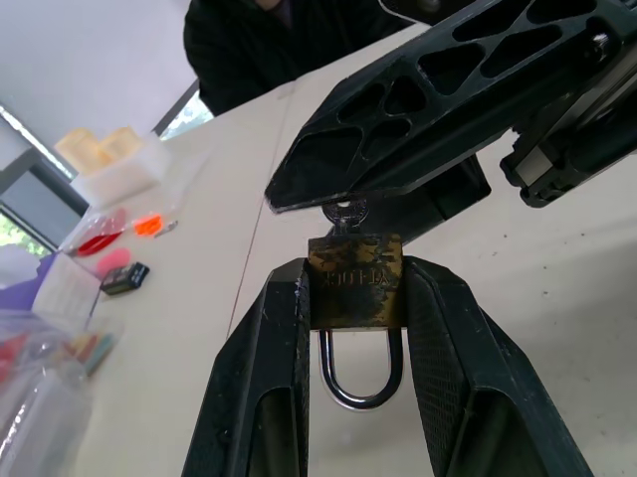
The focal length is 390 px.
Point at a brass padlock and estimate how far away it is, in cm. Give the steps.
Location: (356, 267)
Endpoints: (355, 235), (358, 327)
Size in pixels = √((358 − 355)² + (327 − 235)²) = 92 px
True size ≈ 2.2 cm
Distance = focal length × true size / size in pixels = 390 × 2.2 / 92 = 9.3 cm
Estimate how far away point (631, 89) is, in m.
0.076
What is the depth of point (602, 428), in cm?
15.4
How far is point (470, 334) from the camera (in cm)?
6.5
